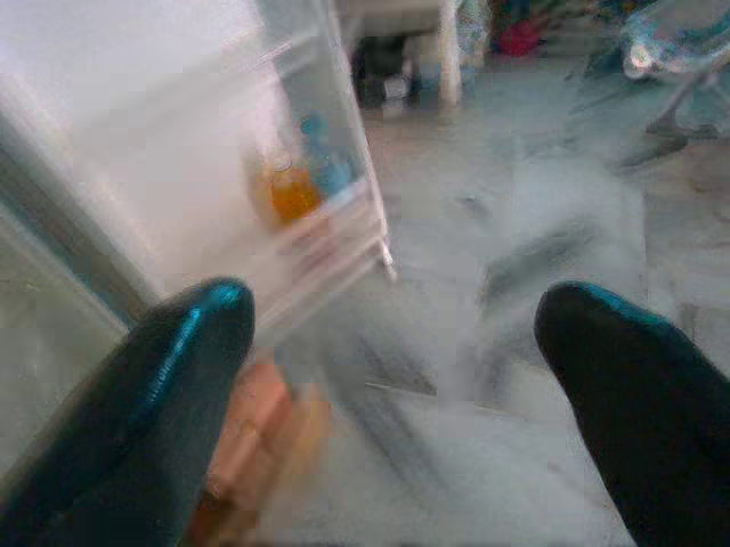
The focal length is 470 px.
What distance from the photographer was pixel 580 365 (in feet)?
0.289

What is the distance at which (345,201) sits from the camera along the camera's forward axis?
66.8cm

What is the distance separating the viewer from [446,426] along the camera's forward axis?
2.609ft

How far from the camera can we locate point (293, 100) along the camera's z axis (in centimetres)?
62.7

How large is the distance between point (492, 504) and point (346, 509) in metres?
0.230

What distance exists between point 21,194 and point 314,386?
1.831 ft

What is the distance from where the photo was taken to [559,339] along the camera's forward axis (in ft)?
0.311

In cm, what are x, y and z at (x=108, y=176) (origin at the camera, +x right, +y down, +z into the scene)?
(-29.5, -11.0, 52.6)

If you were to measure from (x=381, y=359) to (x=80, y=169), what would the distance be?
1.937 feet

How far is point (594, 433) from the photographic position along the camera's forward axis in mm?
86

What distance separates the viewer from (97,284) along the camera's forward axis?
583 millimetres

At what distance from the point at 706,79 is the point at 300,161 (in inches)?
39.24

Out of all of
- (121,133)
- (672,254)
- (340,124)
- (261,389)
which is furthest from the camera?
(672,254)

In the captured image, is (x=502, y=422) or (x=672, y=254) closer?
(x=502, y=422)

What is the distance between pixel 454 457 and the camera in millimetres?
762

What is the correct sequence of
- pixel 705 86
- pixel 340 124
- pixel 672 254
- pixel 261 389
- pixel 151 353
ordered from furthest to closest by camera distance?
pixel 705 86 > pixel 672 254 > pixel 261 389 > pixel 340 124 > pixel 151 353

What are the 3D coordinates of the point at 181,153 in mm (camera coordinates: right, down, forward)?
(-229, -147, 569)

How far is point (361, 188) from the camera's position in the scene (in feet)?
2.225

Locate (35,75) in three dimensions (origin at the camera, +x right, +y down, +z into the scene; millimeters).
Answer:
(-322, -192, 449)

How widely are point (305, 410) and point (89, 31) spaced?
62.8 centimetres

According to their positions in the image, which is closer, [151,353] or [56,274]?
[151,353]

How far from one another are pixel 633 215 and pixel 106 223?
978 mm

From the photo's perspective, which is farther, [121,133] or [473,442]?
[473,442]
